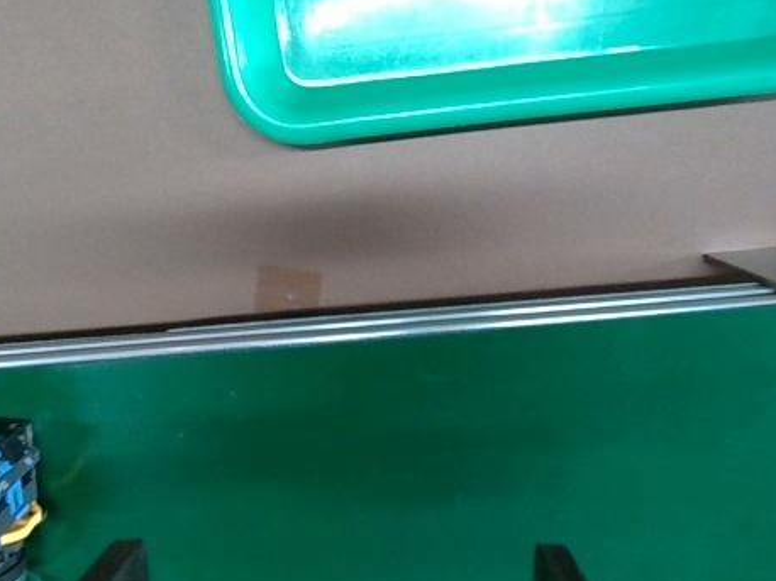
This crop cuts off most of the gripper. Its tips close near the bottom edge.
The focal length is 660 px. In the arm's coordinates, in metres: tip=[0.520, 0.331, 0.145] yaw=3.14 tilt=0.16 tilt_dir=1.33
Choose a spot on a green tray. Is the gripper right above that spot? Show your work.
Green tray: at (365, 24)
Where the gripper would land: (366, 427)
Offset right in the picture ~ 0.000 m
Offset up in the picture ~ 0.147 m
Picture right, in the arm's axes = (cos(yaw), sin(yaw)) = (cos(3.14), sin(3.14)) = (-1.000, 0.002)
Picture up, in the arm's axes = (-sin(yaw), cos(yaw)) = (-0.002, -1.000)
Move = offset right * picture right + offset up * picture up = 0.000 * (-1.000, 0.002) + 0.147 * (-0.002, -1.000) = (0.000, -0.147) m
Target = tip + move = (0.520, 0.331) + (0.000, -0.147) = (0.520, 0.184) m
Length of the move = sqrt(0.000**2 + (-0.147)**2) = 0.147 m
Lined up (within 0.02 m)? 0.147 >= 0.02, so no
